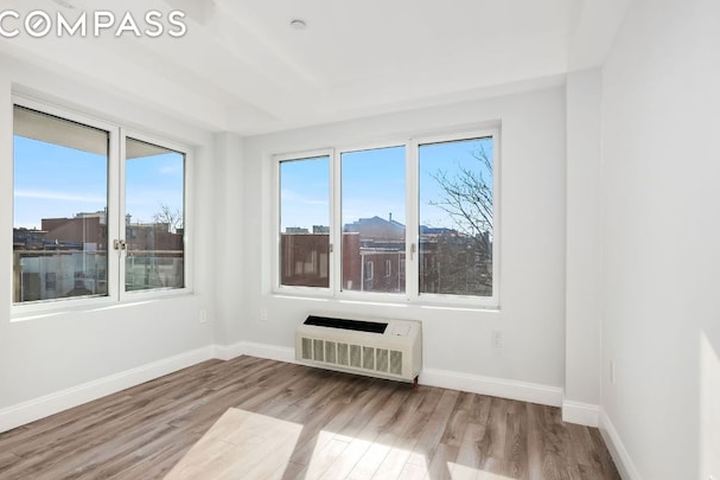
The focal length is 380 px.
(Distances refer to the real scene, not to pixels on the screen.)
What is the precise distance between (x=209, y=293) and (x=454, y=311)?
253cm

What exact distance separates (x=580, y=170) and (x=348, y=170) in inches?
81.4

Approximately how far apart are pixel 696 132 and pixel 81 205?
3788 millimetres

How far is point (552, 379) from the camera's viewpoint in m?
2.89

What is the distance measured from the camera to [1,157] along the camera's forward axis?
2404 mm

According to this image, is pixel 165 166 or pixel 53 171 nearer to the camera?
pixel 53 171

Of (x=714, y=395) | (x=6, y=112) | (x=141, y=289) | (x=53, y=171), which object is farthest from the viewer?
(x=141, y=289)

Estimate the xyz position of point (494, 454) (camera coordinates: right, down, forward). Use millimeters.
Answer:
(779, 1250, 2223)

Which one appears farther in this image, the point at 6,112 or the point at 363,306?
the point at 363,306

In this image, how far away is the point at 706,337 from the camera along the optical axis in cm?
121

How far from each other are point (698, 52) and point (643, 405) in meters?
1.46

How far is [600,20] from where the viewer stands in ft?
6.87

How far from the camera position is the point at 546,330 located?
9.57 ft

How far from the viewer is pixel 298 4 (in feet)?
7.33

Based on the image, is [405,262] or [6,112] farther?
[405,262]

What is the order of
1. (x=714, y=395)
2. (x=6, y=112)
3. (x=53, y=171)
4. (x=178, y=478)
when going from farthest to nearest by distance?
(x=53, y=171)
(x=6, y=112)
(x=178, y=478)
(x=714, y=395)

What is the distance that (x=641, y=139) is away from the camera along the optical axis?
1.80 m

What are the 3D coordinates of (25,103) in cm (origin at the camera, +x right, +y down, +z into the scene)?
(-235, -96, 263)

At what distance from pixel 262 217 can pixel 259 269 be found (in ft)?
1.87

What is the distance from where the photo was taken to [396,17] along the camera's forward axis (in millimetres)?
2381

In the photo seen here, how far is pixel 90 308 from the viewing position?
2.98m

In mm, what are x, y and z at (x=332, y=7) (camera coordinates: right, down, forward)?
(-164, -1392, 2277)

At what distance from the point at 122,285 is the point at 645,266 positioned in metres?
3.70
